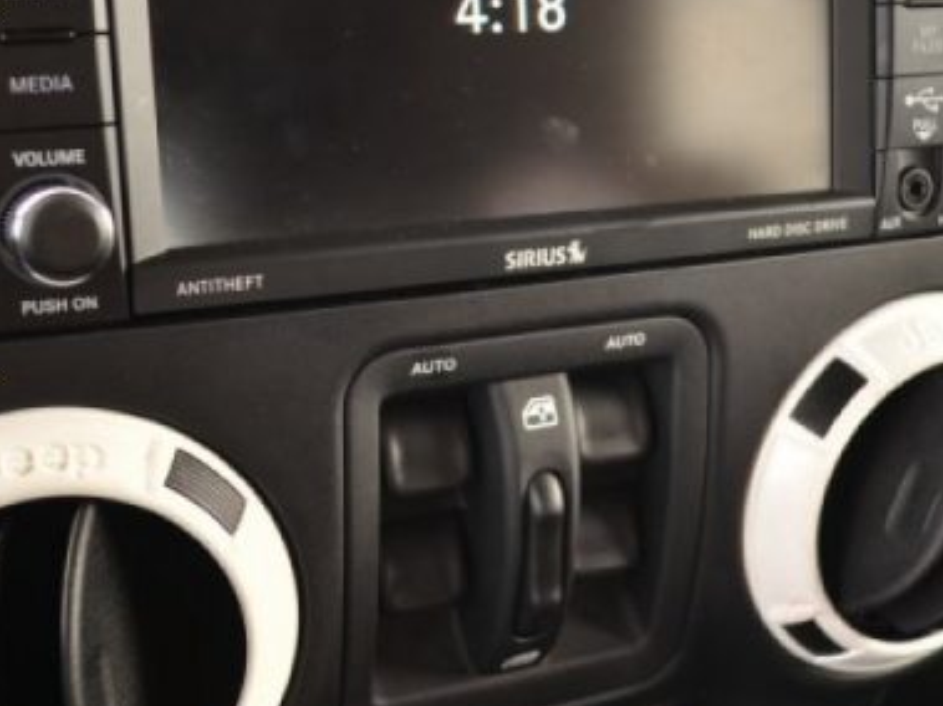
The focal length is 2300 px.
Now find how far the radio head unit @ <446, 23> is from the screen bezel @ <488, 237>.
A. 10.1 centimeters
B. 4.6 centimeters
B
What distance separates the side control button column @ <31, 36> from the camera?
A. 44.2 centimeters
B. 266.9 centimeters
C. 146.6 centimeters
D. 80.5 centimeters
A
What distance is the radio head unit @ <446, 23> from the camera at?
A. 161.5 centimeters
B. 88.0 centimeters
C. 48.0 centimeters
C
what depth is the screen bezel @ <488, 237> at
A. 48.8 centimeters
B. 101.2 centimeters
C. 209.7 centimeters
D. 434.7 centimeters
A
